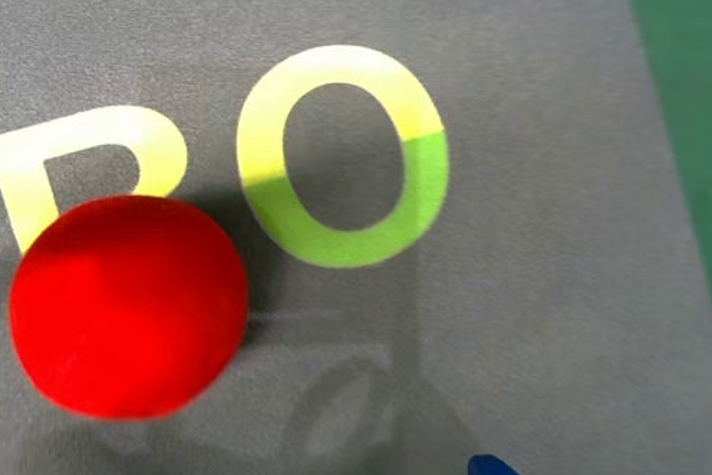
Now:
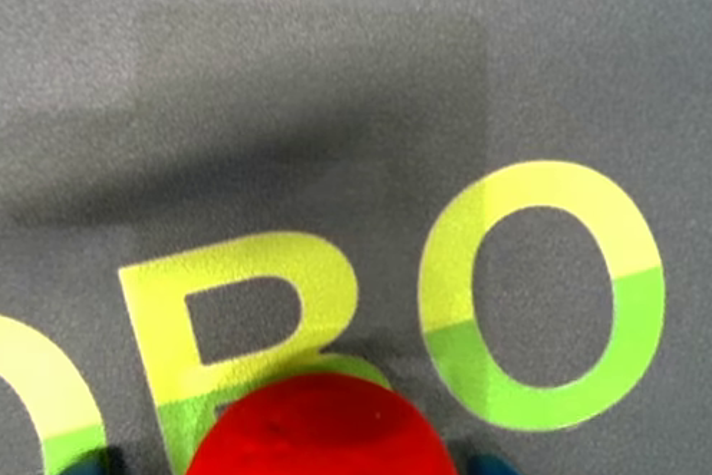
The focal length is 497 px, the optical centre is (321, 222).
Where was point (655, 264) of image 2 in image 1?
[438, 129]
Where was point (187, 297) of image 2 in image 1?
[45, 162]
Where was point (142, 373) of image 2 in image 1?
[8, 225]
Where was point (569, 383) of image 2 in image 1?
[370, 227]
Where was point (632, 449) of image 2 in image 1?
[429, 282]
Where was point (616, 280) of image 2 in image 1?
[406, 142]
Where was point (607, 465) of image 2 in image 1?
[409, 295]
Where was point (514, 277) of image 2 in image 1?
[320, 141]
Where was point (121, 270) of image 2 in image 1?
out of view
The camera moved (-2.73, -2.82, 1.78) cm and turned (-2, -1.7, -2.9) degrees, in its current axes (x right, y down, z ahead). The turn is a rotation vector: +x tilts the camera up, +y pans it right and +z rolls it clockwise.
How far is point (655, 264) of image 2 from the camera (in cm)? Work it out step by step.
Same point in image 1: (438, 129)
Lens distortion: small
With the camera's turn undone = (438, 129) rotated by (2, 1.7, 2.9) degrees = (460, 117)
Disparity in x = 460 − 655 = -195 px
Pixels from centre = 460 − 321 = 139 px
Depth = (focal length × move right − pixels from centre × move ahead) / disparity = (497 × (-2.73) − 139 × 1.78) / (-195) = (-1356.81 − 247.42) / (-195) = -1604.23 / (-195) = 8.2 cm
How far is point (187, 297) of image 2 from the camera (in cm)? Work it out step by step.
Same point in image 1: (45, 162)
Lens distortion: small
With the camera's turn undone = (45, 162) rotated by (2, 1.7, 2.9) degrees = (66, 132)
Disparity in y = 132 − 297 = -165 px
Pixels from centre = 132 − 222 = -90 px
Depth = (focal length × move down − pixels from centre × move ahead) / disparity = (497 × (-2.82) − (-90) × 1.78) / (-165) = (-1401.54 − (-160.2)) / (-165) = -1241.34 / (-165) = 7.5 cm
